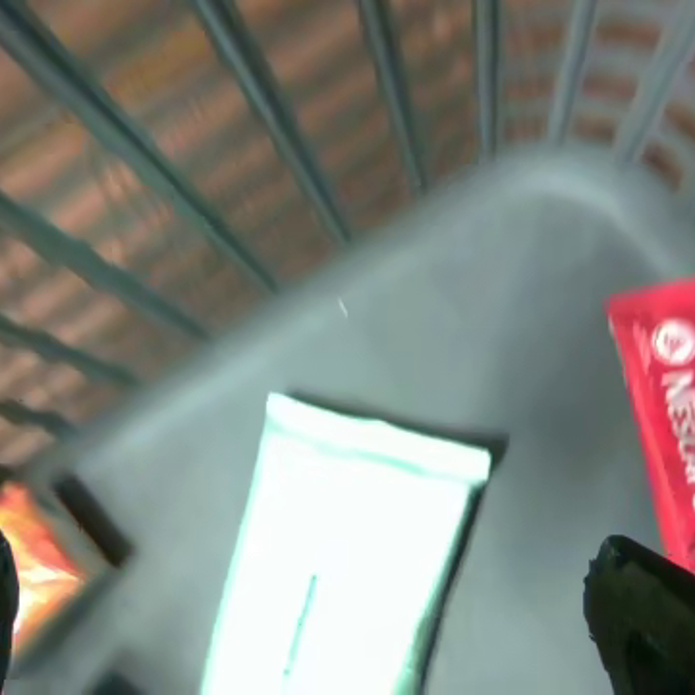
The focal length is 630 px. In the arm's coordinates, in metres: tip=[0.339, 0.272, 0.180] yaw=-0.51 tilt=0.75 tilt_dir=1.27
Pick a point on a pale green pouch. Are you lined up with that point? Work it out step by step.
Pale green pouch: pixel (367, 485)
Where the gripper would land, going straight down: (378, 539)
Gap right in the picture ≈ -0.004 m
Gap up in the picture ≈ 0.022 m
Picture right, in the arm's axes = (cos(yaw), sin(yaw)) = (cos(-0.51), sin(-0.51)) = (0.873, -0.488)
Picture up, in the arm's axes = (-sin(yaw), cos(yaw)) = (0.488, 0.873)
Move = gap right × picture right + gap up × picture up = -0.004 × (0.873, -0.488) + 0.022 × (0.488, 0.873) = (0.007, 0.021) m
Target = tip + move = (0.339, 0.272) + (0.007, 0.021) = (0.346, 0.293) m
Length of the move = √(0.007² + 0.021²) = 0.022 m
Lined up (within 0.02 m)? 0.022 ≥ 0.02, so no
